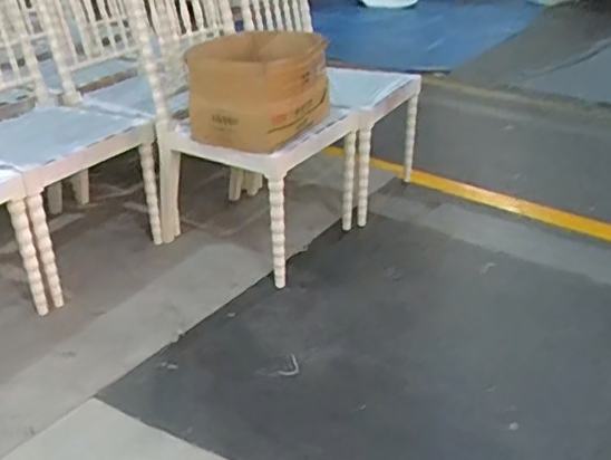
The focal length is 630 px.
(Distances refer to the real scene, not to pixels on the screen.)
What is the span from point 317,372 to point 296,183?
1063 millimetres

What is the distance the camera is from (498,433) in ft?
4.781

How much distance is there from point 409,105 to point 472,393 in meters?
1.126

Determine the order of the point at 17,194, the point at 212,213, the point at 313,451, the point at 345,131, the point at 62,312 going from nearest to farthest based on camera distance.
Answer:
the point at 313,451
the point at 17,194
the point at 62,312
the point at 345,131
the point at 212,213

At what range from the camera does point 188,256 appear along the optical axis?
2109 millimetres

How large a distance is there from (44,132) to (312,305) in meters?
0.969

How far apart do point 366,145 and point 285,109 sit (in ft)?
1.334

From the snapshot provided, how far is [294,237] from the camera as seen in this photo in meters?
1.990

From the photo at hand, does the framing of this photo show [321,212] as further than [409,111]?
No

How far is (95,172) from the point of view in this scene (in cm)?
244.2

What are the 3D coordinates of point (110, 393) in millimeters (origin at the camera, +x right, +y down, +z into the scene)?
(-470, 394, 1530)

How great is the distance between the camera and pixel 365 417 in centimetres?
141.9

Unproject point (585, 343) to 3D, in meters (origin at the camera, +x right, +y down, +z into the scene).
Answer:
(0.808, 0.326, 1.825)

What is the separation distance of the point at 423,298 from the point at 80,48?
1433 millimetres

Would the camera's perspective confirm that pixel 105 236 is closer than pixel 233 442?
No

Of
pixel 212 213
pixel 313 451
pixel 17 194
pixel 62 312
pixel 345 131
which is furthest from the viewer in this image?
pixel 212 213

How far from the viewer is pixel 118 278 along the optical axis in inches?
80.21

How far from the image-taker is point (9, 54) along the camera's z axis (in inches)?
77.69

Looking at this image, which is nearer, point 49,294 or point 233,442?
point 233,442

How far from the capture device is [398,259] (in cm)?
210.4

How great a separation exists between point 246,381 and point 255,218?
79.5 centimetres

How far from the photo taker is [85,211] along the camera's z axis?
2.223 metres

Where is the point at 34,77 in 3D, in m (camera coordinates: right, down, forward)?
(-0.876, -0.491, 2.044)
